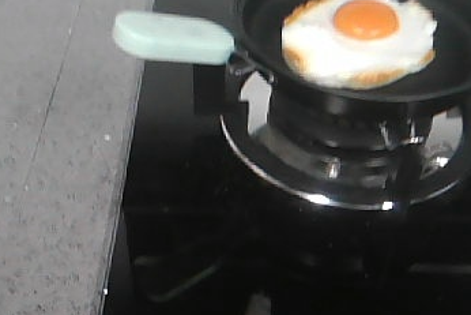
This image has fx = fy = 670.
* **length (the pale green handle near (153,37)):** 6.2 cm
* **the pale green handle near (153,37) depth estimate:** 32.1 cm
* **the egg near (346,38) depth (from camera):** 39.9 cm
